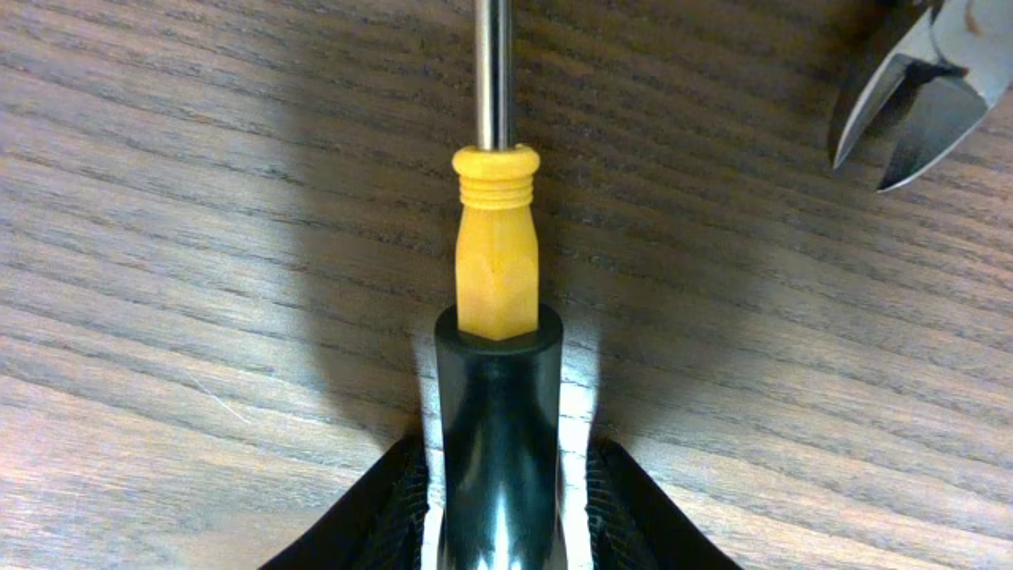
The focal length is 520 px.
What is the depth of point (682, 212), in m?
0.076
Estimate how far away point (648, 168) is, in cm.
7.3
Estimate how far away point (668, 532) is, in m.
0.062
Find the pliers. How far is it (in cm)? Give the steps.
Pixel: (937, 57)
Edges: (870, 41), (974, 125)
Size in the image = sqrt((974 - 870)^2 + (125 - 41)^2) = 134 px
True size ≈ 1.6 cm
Distance from the camera = focal length * true size / size in the image = 520 * 1.6 / 134 = 6.2 cm
